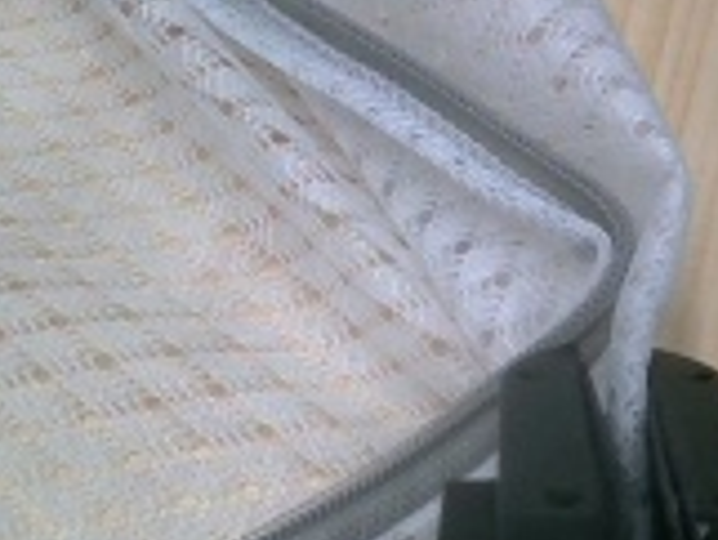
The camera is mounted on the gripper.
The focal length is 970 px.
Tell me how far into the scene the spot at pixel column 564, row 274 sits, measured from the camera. Approx. 4.6 inches.
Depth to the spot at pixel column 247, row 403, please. Approx. 5.0 inches.
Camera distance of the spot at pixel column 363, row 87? Approx. 5.9 inches.
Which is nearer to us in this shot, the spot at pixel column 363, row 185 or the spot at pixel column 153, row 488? The spot at pixel column 153, row 488.
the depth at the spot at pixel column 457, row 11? Approx. 5.4 inches.
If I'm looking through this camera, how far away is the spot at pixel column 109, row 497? Approx. 4.6 inches.
